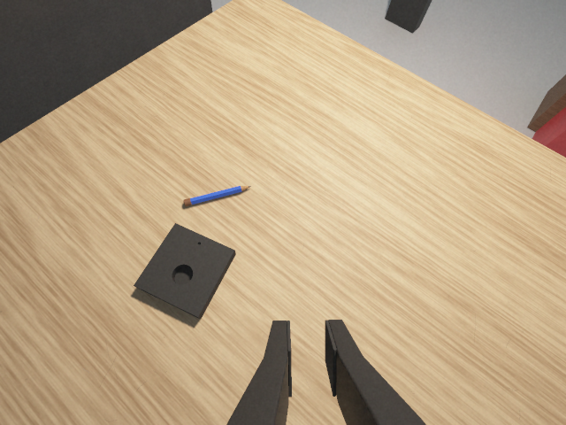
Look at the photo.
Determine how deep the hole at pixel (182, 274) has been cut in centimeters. approximately 1.3 cm
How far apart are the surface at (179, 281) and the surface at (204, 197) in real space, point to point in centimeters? approximately 11.4 cm
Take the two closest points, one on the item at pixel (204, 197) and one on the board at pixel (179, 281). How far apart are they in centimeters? approximately 3.0 cm
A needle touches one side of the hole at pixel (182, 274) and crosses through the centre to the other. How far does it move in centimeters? approximately 2.4 cm
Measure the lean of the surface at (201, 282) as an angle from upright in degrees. approximately 90°
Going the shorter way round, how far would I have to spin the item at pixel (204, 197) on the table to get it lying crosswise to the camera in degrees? approximately 19°
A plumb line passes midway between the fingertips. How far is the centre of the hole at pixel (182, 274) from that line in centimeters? approximately 14.2 cm
